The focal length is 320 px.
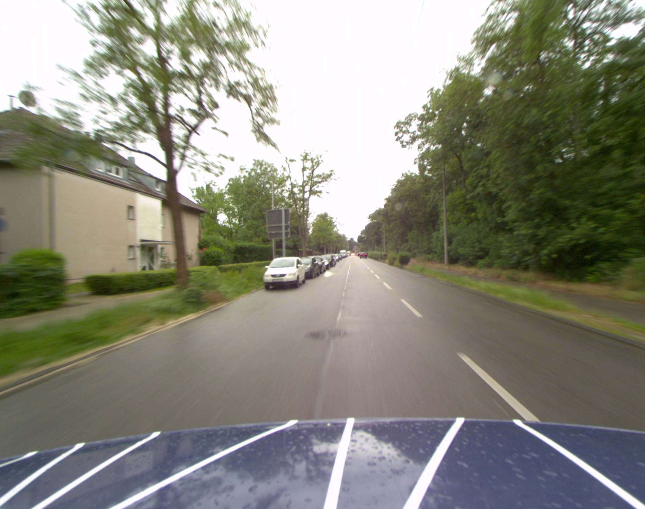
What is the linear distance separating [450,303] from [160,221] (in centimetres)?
2279

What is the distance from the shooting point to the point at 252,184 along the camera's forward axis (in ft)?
148

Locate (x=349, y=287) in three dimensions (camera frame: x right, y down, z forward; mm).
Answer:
(1371, 1579, 15220)

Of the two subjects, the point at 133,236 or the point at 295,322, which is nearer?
the point at 295,322

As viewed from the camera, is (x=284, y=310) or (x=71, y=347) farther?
(x=284, y=310)

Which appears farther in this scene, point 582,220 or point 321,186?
point 321,186

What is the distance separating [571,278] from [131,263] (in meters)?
26.1

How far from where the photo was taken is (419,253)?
53624 millimetres

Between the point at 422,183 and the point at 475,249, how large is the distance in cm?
2524

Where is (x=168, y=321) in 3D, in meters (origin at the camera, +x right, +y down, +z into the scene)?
(-3.97, 1.75, 8.90)

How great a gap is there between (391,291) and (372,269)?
597 inches

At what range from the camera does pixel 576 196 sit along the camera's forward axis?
1493 cm

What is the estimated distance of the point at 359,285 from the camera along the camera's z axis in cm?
1583

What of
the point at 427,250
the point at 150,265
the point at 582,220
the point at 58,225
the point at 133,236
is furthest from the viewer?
the point at 427,250

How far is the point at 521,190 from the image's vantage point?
1694cm

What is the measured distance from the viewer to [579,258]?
16274mm

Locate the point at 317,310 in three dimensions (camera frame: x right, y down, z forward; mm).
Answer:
(-90, 1658, 9577)

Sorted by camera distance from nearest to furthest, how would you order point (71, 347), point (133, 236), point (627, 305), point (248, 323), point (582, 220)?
point (71, 347) → point (248, 323) → point (627, 305) → point (582, 220) → point (133, 236)

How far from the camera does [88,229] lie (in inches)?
759

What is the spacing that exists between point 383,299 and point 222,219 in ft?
170

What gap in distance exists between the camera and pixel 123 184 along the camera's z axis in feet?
73.3

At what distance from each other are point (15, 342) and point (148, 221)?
776 inches

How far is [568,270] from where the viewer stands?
17.0m
